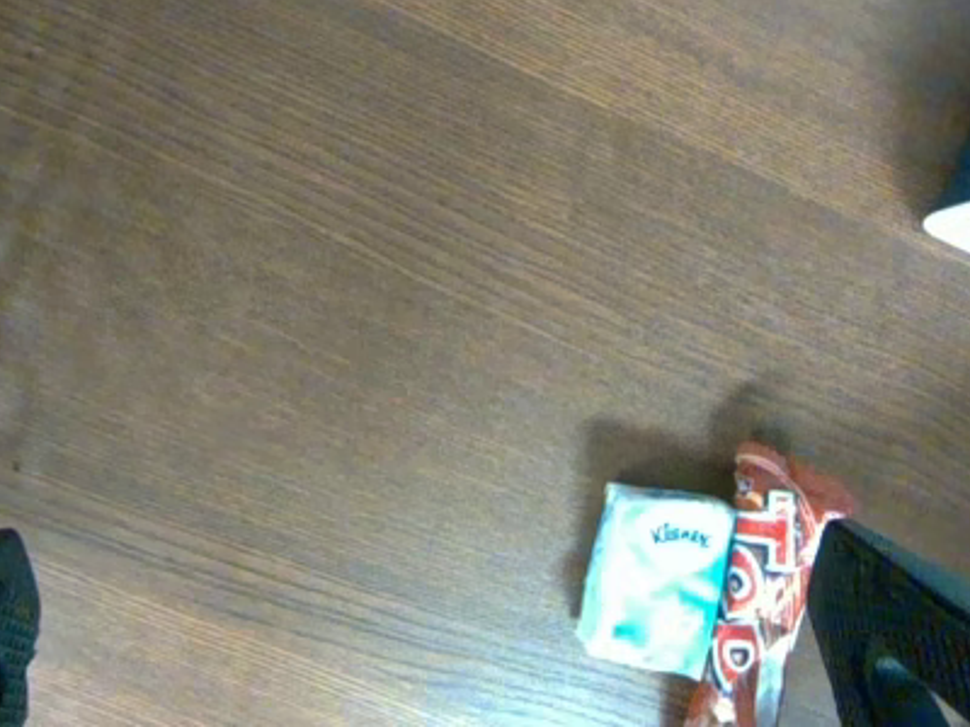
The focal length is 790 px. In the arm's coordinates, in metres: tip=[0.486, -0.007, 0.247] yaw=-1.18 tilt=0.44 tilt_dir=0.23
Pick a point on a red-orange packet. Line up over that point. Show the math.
Red-orange packet: pixel (791, 497)
Spot straight below the gripper: (383, 357)
Gap right in the image ~ 0.173 m
Gap up in the image ~ -0.057 m
Image right, in the arm's axes = (cos(yaw), sin(yaw)) = (cos(-1.18), sin(-1.18)) = (0.381, -0.925)
Image up, in the arm's axes = (-sin(yaw), cos(yaw)) = (0.925, 0.381)
Move = gap right * image right + gap up * image up = 0.173 * (0.381, -0.925) + (-0.057) * (0.925, 0.381) = (0.013, -0.182) m
Goal = tip + move = (0.486, -0.007) + (0.013, -0.182) = (0.499, -0.189) m
Distance to move = sqrt(0.013**2 + (-0.182)**2) = 0.182 m
Lined up to begin with (within 0.02 m)? 0.182 >= 0.02, so no
